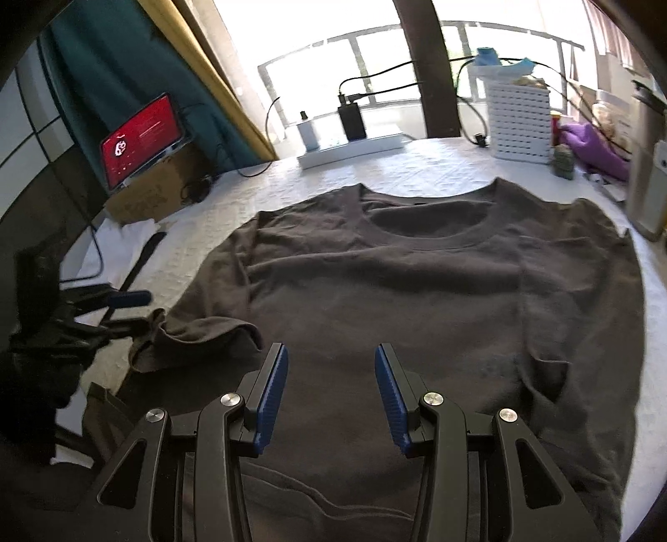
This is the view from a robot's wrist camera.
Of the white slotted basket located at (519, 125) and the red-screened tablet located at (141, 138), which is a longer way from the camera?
The red-screened tablet

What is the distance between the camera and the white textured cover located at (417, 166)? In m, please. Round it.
0.32m

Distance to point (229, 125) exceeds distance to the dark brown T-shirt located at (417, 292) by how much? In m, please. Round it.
0.26m

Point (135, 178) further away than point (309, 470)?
Yes

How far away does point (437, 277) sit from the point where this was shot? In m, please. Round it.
0.18m

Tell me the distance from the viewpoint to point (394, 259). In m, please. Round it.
0.21m

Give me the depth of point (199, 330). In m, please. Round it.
0.19m

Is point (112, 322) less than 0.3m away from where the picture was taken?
Yes

